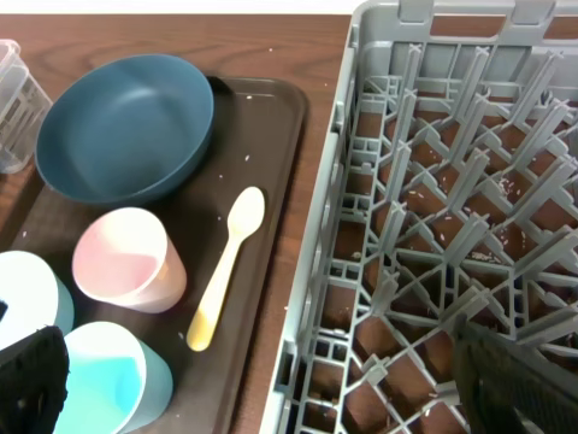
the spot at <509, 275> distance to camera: 32.6 centimeters
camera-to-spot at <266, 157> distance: 41.8 centimeters
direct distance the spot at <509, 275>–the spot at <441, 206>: 7.9 centimeters
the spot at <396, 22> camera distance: 38.2 centimeters
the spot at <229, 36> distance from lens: 51.5 centimeters
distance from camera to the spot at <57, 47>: 54.9 centimeters
